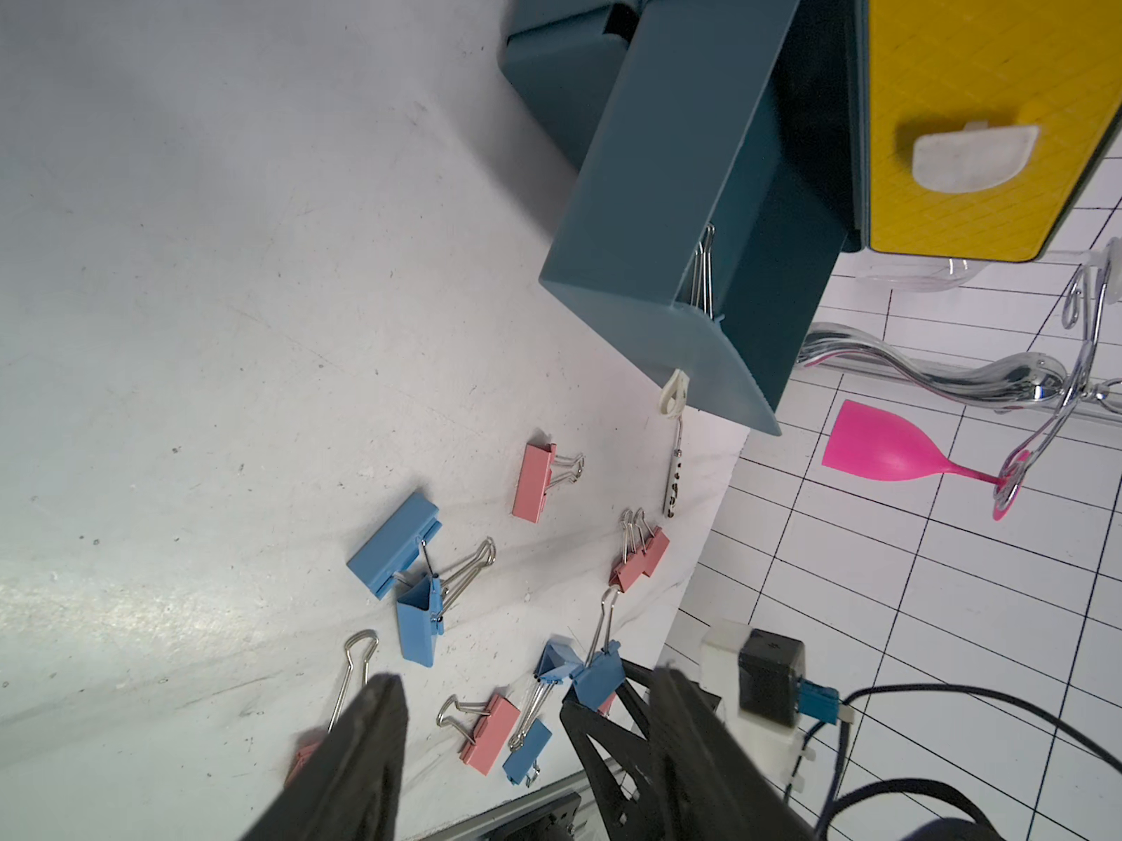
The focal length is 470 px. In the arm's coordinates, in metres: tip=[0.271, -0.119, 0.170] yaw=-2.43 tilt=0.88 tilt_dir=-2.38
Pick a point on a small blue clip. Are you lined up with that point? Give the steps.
Small blue clip: pixel (521, 766)
Going straight down, the gripper lands at: (211, 451)
Gap right in the image ~ 0.167 m
Gap up in the image ~ -0.375 m
Image right, in the arm's axes = (cos(yaw), sin(yaw)) = (cos(-2.43), sin(-2.43)) = (-0.757, -0.653)
Image up, in the arm's axes = (-sin(yaw), cos(yaw)) = (0.653, -0.757)
Move = gap right * image right + gap up * image up = 0.167 * (-0.757, -0.653) + (-0.375) * (0.653, -0.757) = (-0.371, 0.175) m
Target = tip + move = (0.271, -0.119) + (-0.371, 0.175) = (-0.100, 0.056) m
Distance to move = sqrt((-0.371)**2 + 0.175**2) = 0.410 m
Lined up (within 0.02 m)? 0.410 >= 0.02, so no
